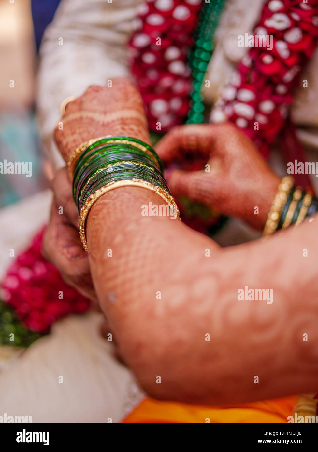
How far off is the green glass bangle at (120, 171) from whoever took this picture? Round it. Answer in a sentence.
The green glass bangle at (120, 171) has a depth from the camera of 0.35 m.
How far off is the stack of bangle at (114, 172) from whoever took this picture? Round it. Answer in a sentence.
The stack of bangle at (114, 172) has a depth from the camera of 0.36 m.
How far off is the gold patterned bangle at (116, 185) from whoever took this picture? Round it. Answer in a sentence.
The gold patterned bangle at (116, 185) has a depth from the camera of 0.34 m.
